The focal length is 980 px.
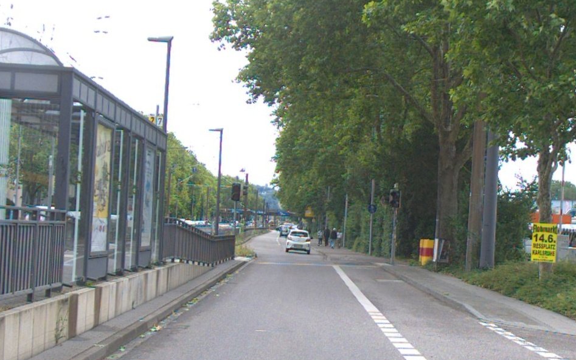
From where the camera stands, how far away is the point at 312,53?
3560 cm

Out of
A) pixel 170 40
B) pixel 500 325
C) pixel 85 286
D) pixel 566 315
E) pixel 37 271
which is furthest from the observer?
pixel 170 40

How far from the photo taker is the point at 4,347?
8976mm

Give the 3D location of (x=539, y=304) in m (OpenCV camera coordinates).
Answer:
(5.62, 2.67, 21.65)

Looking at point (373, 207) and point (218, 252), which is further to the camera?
point (373, 207)

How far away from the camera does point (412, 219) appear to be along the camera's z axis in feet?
161

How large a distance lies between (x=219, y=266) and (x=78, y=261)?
20239 mm

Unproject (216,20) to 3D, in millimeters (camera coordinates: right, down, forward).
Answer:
(-2888, -6100, 40210)

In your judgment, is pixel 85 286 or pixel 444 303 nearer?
pixel 85 286

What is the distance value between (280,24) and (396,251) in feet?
42.7

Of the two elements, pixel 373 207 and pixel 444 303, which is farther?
pixel 373 207

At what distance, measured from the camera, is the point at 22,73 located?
1197 centimetres

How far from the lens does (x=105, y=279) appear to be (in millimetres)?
14566

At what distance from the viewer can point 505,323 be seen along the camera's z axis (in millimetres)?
17028

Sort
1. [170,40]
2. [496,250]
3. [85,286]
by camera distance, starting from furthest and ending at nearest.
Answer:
[496,250] > [170,40] > [85,286]

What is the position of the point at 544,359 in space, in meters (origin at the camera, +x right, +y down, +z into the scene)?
(3.17, 2.11, 11.92)

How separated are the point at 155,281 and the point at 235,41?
920 inches

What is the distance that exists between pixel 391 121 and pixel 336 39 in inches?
279

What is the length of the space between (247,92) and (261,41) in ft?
6.94

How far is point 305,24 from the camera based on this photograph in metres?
35.8

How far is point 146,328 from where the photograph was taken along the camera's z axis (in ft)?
46.8

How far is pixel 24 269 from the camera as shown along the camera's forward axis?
10.1m

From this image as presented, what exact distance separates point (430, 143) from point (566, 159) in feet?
62.7
